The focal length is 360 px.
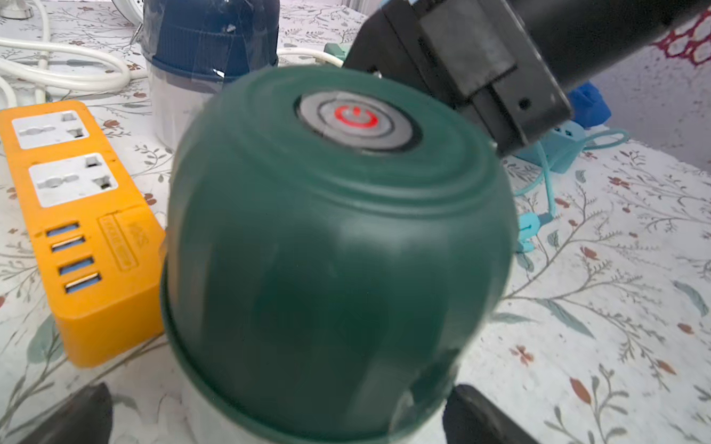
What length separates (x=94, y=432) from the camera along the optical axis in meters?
0.076

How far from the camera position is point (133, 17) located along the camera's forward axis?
34.0 cm

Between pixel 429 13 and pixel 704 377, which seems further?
pixel 704 377

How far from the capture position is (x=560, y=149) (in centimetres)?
34.6

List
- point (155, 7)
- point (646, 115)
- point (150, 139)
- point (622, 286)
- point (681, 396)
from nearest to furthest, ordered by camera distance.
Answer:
point (155, 7), point (681, 396), point (150, 139), point (622, 286), point (646, 115)

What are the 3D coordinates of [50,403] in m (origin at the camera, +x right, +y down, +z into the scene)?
(-0.108, 0.061, 0.112)

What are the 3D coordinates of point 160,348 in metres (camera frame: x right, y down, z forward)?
(-0.081, 0.049, 0.138)

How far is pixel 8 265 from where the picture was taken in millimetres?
140

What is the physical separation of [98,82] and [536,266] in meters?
0.345

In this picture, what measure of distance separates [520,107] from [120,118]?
264 millimetres

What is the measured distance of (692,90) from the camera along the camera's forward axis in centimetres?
49.4

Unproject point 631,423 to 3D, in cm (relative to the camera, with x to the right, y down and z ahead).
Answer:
(11.7, 8.2, 18.8)

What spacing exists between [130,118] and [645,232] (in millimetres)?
400

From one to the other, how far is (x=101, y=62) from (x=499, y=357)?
38.1 centimetres

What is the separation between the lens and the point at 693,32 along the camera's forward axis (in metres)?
0.477

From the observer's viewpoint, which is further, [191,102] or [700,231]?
[700,231]

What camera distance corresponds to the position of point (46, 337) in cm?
12.6

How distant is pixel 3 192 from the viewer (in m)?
0.165

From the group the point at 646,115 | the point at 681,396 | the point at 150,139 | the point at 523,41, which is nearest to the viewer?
the point at 523,41

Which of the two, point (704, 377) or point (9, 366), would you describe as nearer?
point (9, 366)

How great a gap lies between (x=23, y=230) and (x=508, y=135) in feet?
0.715

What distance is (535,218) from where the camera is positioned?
0.288 m

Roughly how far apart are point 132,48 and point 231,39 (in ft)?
0.773
